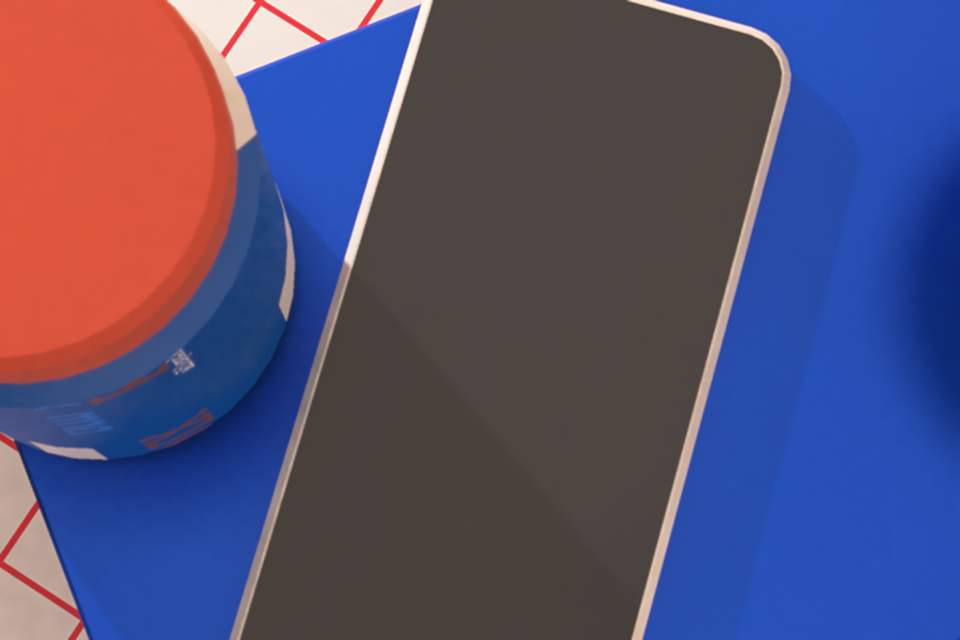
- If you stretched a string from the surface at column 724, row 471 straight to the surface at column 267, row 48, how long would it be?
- 17 cm.
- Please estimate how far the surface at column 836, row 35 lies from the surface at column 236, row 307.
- 15 cm.
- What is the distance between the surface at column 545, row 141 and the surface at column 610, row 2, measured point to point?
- 3 cm.
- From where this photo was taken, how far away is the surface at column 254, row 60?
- 50 cm.
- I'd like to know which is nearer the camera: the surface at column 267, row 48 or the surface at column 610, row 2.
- The surface at column 610, row 2.
